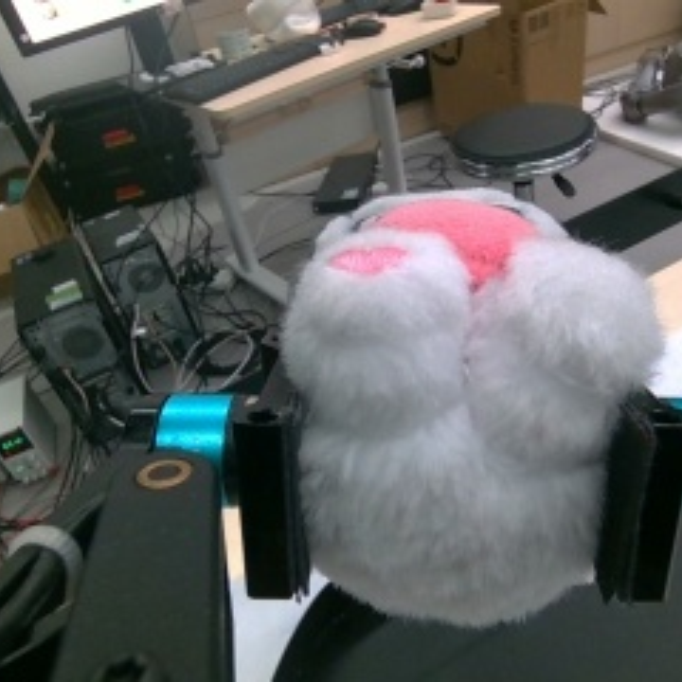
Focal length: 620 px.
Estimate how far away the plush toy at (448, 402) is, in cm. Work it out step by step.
Physical size: about 4.5 cm
Endpoints: (286, 354), (604, 450)
Size in pixels = sqrt((604 - 286)^2 + (450 - 354)^2) = 332 px
Distance from the camera = focal length * physical size / size in pixels = 620 * 4.5 / 332 = 8.4 cm
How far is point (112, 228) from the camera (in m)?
1.603
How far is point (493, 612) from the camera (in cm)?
8.4
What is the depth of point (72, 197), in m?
2.457
